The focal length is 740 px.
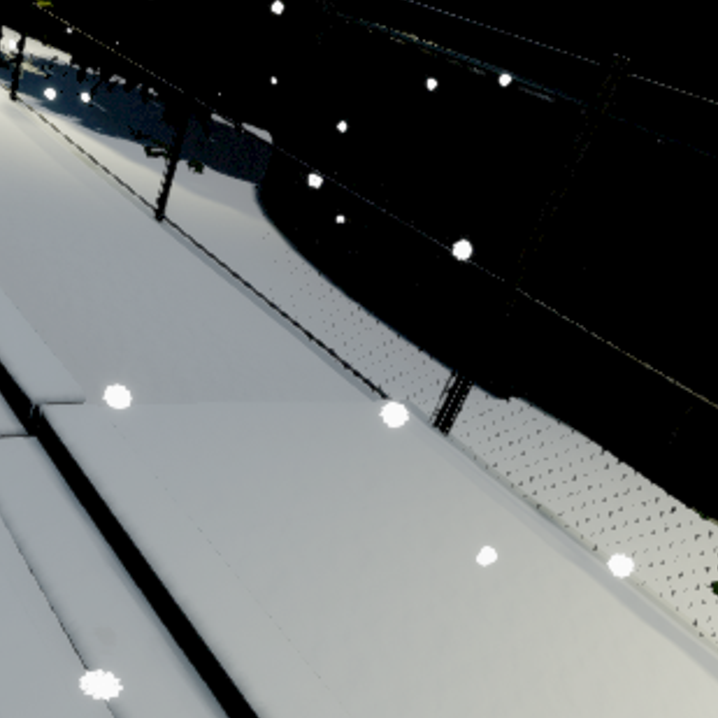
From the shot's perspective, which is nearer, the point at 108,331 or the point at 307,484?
the point at 307,484

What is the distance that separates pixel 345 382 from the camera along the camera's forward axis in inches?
272

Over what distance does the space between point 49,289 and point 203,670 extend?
189 inches

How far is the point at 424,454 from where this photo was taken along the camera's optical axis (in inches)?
225

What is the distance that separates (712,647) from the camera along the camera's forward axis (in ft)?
15.3

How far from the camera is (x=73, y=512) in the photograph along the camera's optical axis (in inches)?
150

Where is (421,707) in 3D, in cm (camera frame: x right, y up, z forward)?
(28, -158, 320)

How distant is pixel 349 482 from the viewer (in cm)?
485

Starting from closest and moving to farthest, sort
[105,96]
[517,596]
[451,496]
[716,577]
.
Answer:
[517,596], [451,496], [716,577], [105,96]

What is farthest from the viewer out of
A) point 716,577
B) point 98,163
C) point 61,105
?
point 61,105

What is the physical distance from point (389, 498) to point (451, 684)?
159 cm

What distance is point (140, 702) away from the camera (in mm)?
2877

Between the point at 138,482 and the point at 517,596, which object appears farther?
the point at 517,596

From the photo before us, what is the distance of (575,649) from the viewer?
4.06 metres

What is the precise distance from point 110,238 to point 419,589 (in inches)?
224

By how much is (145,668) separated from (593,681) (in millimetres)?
2369

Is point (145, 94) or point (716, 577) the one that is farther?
point (145, 94)

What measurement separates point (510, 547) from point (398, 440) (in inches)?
51.3

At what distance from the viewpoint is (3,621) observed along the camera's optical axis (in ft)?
10.1

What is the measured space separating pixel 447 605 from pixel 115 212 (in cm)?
683

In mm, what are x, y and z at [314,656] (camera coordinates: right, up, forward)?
(-204, -1365, 3247)

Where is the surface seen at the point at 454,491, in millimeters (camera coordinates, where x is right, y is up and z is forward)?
(688, -984, 5340)

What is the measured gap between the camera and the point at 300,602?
355cm
